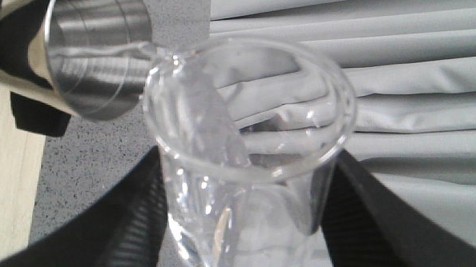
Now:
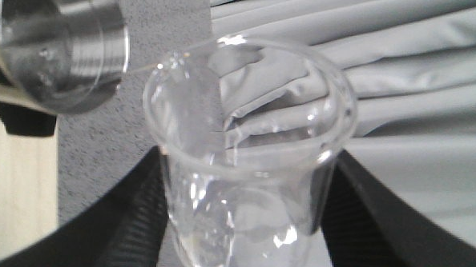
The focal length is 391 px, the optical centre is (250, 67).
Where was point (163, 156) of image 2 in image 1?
on the gripper
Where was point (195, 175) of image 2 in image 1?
moved
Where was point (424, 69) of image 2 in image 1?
[410, 111]
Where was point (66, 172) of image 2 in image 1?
[48, 168]
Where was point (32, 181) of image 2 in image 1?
[15, 173]
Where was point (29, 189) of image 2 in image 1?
[10, 180]
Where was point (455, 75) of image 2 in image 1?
[440, 120]
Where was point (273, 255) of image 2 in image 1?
moved
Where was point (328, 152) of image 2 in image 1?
on the gripper
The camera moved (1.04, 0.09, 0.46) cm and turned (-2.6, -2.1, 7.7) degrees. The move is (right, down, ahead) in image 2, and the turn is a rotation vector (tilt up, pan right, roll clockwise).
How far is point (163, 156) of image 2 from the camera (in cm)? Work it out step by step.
Match in image 1: it moves with the camera, so can't triangulate
Estimated depth: about 10.5 cm
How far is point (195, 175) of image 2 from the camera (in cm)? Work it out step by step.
Match in image 1: it moved, so can't triangulate
Estimated depth: about 9.4 cm
